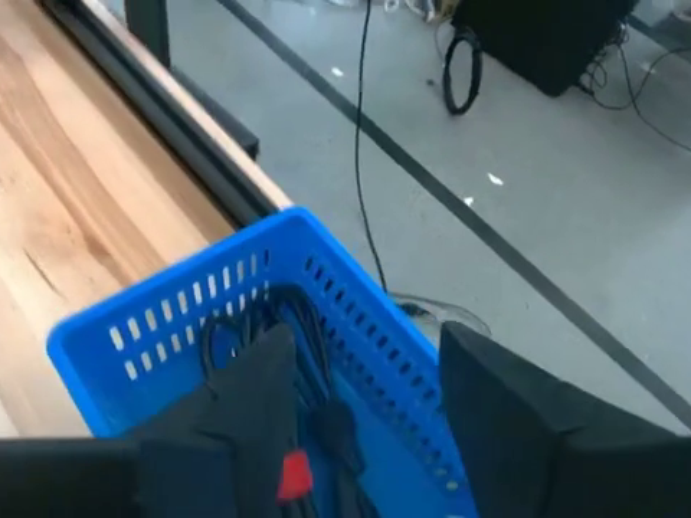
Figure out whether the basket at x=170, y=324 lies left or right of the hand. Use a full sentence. For alignment with the basket at x=170, y=324, the direction of travel is left.
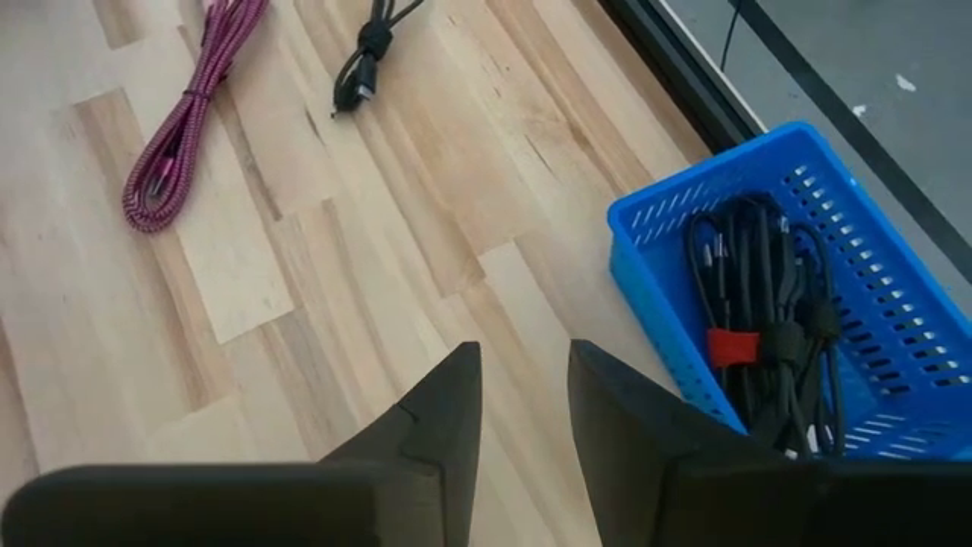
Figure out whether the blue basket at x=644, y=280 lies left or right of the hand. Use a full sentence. For alignment with the blue basket at x=644, y=280, the direction of travel is right.
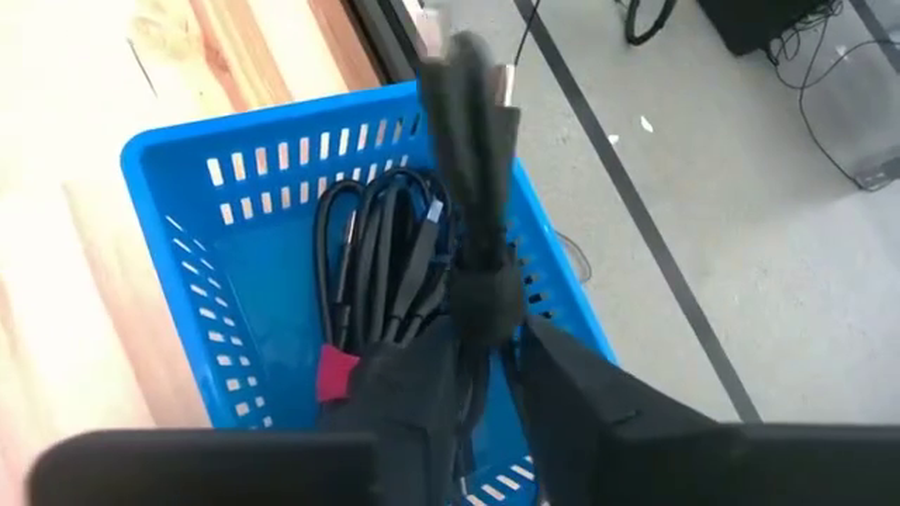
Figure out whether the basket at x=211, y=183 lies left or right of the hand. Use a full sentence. For alignment with the basket at x=211, y=183, the direction of travel is left.
